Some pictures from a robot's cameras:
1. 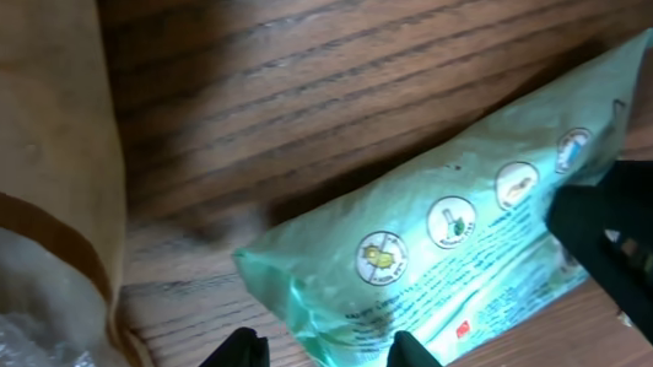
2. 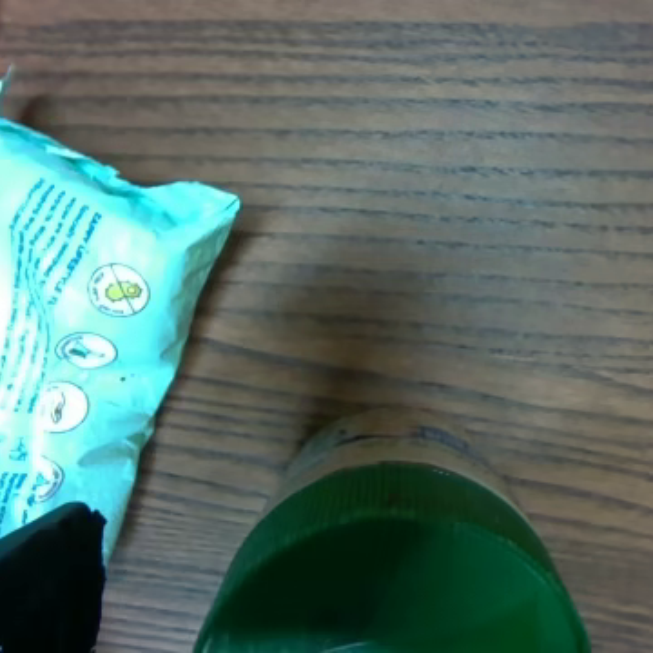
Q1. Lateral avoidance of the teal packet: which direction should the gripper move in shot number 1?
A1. left

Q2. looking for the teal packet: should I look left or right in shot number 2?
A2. left

